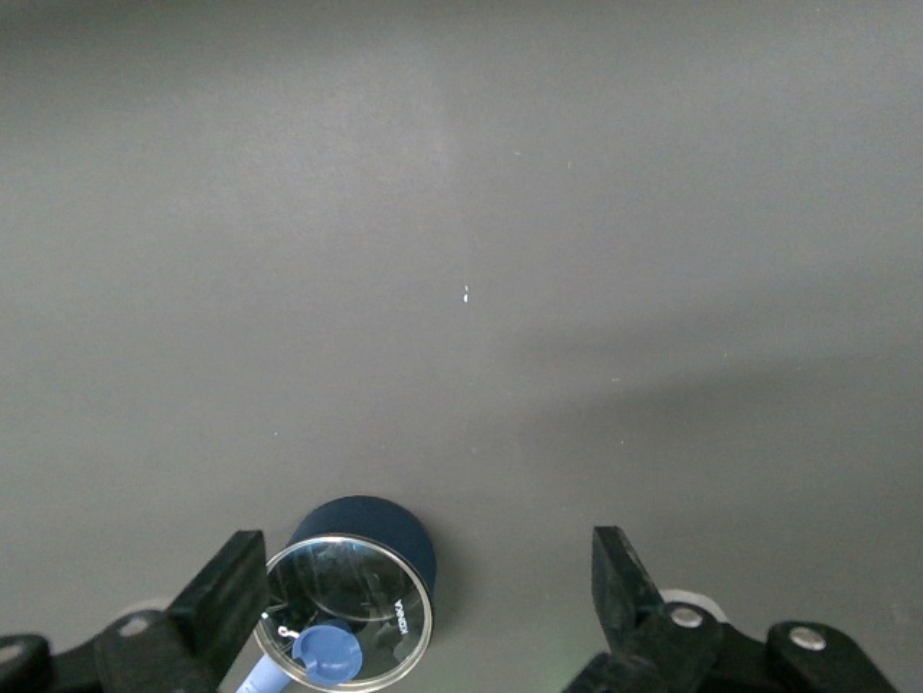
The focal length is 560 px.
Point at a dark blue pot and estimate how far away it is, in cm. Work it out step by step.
Pixel: (362, 523)
Opposite edges: (310, 512), (433, 550)
Size in the image = √((433 - 310)² + (550 - 512)²) = 129 px
Physical size ≈ 13.3 cm
Depth = focal length · physical size / size in the image = 560 · 13.3 / 129 = 57.7 cm
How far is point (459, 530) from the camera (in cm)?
59.3
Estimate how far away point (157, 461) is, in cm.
59.1
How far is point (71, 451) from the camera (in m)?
0.593
